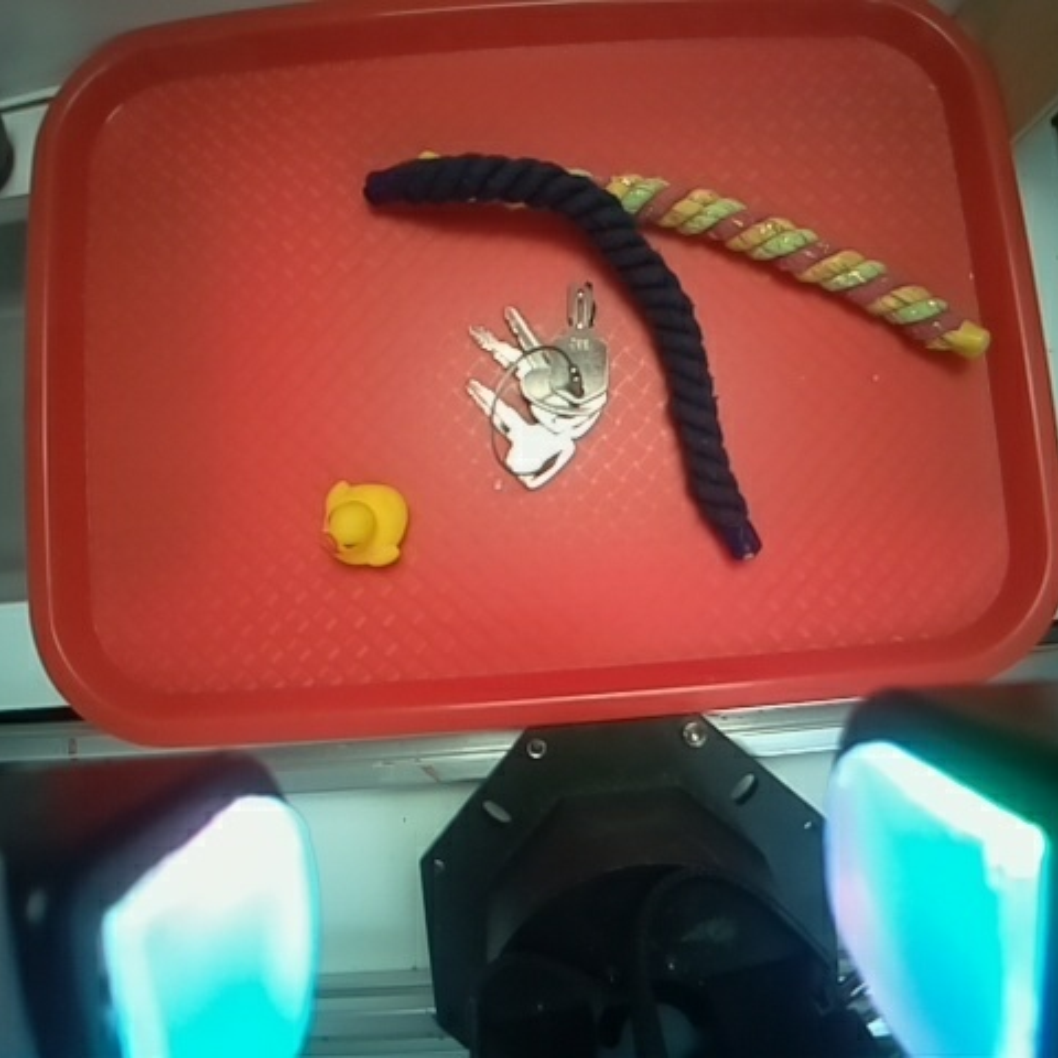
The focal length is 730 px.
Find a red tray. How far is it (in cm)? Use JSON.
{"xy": [173, 640], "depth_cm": 27.5}
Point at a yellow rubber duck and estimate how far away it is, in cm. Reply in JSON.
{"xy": [364, 527], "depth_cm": 26.6}
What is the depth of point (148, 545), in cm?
27.7
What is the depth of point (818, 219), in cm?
29.7
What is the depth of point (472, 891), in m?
0.26
